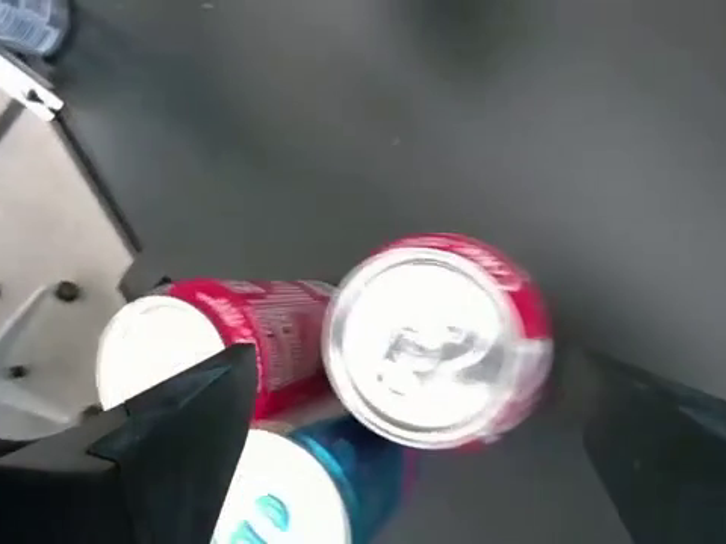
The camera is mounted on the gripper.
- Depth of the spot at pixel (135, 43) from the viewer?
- around 0.340 m
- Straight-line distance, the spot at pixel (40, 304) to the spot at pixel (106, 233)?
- around 0.086 m
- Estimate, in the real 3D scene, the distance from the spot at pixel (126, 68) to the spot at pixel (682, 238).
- around 0.357 m
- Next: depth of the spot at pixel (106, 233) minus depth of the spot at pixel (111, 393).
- around 0.178 m
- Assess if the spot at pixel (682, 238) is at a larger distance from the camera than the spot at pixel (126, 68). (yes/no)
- no
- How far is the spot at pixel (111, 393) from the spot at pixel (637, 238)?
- around 0.226 m
